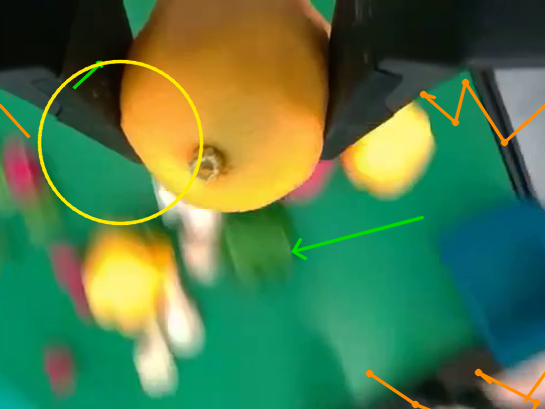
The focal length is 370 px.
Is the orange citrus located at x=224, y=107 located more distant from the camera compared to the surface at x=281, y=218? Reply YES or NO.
NO.
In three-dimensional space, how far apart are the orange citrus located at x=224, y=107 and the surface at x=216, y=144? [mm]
9 mm.
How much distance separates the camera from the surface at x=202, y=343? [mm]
430 mm.
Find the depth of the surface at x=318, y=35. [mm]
82 mm.
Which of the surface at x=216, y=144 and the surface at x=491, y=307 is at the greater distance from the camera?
The surface at x=491, y=307.
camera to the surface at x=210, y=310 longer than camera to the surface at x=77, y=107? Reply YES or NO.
YES.
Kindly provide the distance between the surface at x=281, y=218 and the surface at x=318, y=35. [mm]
270 mm.
